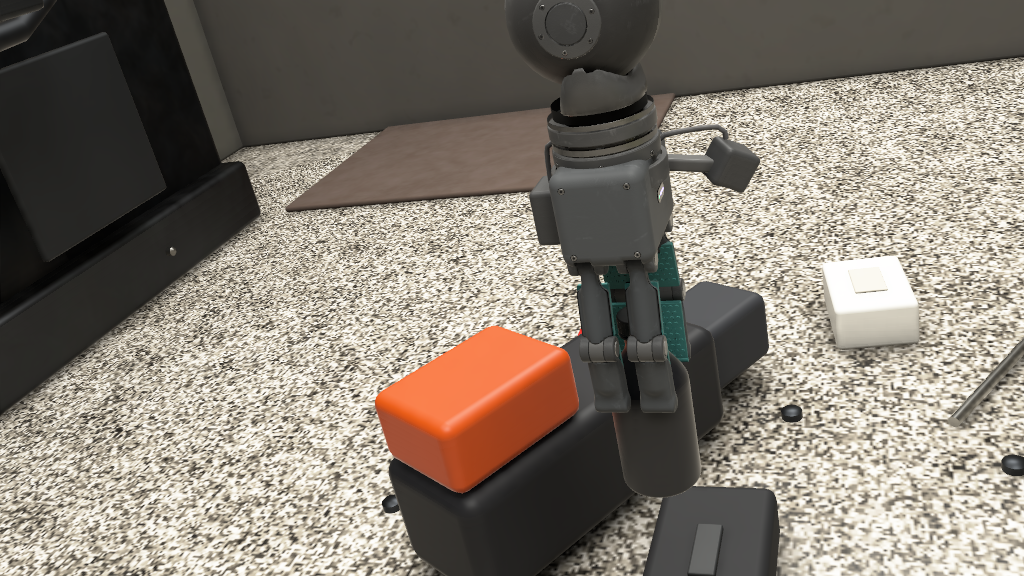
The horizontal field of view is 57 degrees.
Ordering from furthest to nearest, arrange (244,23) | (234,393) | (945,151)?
(244,23), (945,151), (234,393)

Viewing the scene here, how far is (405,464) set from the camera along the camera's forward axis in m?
0.840

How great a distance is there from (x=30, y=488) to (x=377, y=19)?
4.784 ft

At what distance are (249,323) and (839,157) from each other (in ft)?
3.405

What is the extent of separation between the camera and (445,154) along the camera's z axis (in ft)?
6.863

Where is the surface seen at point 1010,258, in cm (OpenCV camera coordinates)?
(63.7, -3.8, 120.1)

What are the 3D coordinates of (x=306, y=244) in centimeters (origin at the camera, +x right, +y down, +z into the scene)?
(-39.2, -8.3, 179.3)

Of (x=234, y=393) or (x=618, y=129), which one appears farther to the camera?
(x=234, y=393)

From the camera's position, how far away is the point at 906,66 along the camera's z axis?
6.501 ft

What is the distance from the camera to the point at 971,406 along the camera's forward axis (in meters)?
0.937

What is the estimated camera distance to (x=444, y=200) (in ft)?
6.093

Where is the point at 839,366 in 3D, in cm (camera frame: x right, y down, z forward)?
(37.1, 8.9, 106.4)

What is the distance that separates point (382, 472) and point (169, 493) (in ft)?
0.876

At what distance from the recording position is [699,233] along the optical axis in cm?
146.7

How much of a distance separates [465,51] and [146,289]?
984 mm

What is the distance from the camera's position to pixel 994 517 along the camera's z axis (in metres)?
0.812

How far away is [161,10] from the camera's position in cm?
181.0

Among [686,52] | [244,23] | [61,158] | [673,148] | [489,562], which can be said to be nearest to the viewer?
[489,562]

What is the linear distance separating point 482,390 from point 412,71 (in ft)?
5.515

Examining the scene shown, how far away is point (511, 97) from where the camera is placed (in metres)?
2.284

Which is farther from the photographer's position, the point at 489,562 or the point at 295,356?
the point at 295,356

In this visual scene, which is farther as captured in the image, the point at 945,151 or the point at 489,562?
the point at 945,151

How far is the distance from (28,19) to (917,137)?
1389 mm
